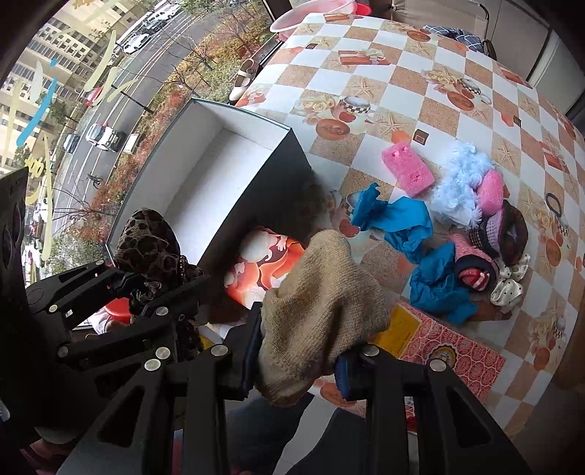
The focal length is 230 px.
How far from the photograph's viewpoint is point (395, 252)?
0.26 metres

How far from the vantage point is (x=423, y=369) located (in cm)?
6.5

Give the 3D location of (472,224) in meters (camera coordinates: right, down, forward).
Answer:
(0.199, -0.029, 0.195)

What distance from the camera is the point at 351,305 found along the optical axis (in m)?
0.08

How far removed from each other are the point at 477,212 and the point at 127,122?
4850 mm

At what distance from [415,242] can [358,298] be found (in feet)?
0.53

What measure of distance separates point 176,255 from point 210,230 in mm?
215

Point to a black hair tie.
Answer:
[556, 205]

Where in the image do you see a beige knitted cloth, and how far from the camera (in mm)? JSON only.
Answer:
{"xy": [322, 303], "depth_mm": 79}

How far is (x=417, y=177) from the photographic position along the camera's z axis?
0.793ft

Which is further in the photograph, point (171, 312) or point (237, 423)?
point (237, 423)

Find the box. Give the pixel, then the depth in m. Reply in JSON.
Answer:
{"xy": [219, 168], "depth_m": 0.343}

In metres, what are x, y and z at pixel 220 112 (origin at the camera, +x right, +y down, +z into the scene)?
(-0.112, -0.206, 0.280)

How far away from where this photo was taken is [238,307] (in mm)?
305

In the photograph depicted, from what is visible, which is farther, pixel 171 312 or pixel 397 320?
pixel 397 320

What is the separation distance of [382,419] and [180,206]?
1.333 ft

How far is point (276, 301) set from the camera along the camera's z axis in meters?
0.08

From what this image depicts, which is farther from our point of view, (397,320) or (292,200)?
(292,200)

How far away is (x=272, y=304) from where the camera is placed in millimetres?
83

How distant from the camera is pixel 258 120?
0.23m
